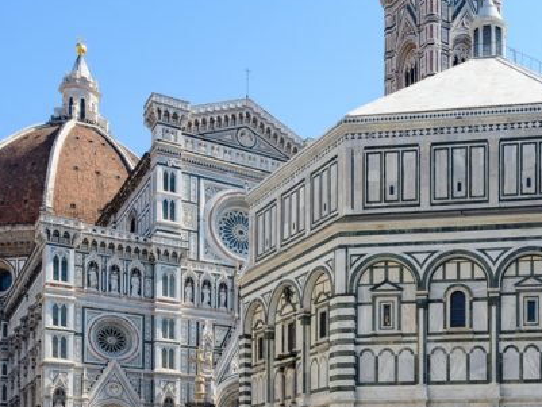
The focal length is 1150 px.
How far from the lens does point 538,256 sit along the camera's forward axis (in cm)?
3774

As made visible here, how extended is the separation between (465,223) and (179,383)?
3616 centimetres

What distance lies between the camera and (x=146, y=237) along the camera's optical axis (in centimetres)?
7393

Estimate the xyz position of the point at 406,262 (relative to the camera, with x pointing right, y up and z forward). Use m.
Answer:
(4.58, -2.01, 38.88)

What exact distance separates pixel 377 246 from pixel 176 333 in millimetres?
34783

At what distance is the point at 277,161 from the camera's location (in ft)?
259

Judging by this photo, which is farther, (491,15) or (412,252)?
(491,15)

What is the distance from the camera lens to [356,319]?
39.0 meters

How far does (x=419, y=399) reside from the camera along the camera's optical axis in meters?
37.6

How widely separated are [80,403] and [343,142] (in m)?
33.0

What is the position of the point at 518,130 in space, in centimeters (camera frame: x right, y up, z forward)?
(852, 256, 3923)

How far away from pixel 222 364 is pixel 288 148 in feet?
54.4

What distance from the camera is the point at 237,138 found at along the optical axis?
78.0 m

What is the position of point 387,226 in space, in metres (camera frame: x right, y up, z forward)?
(3.96, -0.77, 39.17)

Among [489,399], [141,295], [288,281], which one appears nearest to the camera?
[489,399]

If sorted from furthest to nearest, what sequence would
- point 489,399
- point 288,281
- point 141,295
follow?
1. point 141,295
2. point 288,281
3. point 489,399

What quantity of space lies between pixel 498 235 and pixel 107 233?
3741cm

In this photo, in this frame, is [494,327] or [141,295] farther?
[141,295]

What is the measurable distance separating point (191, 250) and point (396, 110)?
34.3 meters

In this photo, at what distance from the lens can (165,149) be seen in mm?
74151

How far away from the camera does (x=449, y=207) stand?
39.3 m

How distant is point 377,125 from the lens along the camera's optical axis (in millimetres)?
40735
